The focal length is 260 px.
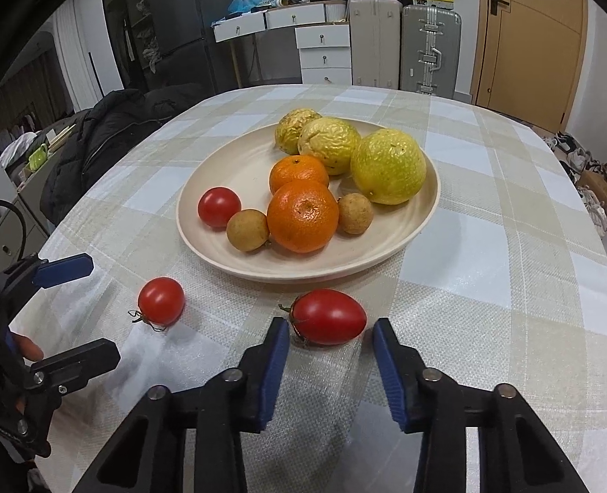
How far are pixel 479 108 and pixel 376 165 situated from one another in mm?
427

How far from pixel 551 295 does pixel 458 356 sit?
10.9cm

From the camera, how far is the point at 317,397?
12.5cm

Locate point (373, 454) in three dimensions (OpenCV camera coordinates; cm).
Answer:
(3.4, 10.7, 9.9)

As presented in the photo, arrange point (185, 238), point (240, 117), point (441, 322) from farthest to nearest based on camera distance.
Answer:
point (240, 117) > point (185, 238) > point (441, 322)

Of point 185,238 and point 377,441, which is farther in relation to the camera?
point 185,238

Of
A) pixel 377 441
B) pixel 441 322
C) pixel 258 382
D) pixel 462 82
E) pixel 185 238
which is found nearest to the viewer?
pixel 258 382

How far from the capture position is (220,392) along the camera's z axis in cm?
6.8

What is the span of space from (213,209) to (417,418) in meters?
0.187

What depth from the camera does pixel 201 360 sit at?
0.148 metres

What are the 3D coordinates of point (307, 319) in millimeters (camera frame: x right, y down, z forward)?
(2, 35, 121)

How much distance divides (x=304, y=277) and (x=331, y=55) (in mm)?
2168

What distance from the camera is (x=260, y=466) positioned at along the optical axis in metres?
0.101

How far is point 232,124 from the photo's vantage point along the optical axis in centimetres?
39.9

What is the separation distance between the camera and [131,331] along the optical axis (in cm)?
16.8

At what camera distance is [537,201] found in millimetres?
201

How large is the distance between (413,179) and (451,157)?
138mm

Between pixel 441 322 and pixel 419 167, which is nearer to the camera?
pixel 441 322

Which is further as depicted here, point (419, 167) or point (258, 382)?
point (419, 167)

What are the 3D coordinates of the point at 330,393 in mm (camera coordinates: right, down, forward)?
(13, 81, 126)

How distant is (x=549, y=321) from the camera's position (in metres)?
0.121

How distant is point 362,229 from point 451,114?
343 millimetres

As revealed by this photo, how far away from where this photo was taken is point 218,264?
15.4cm
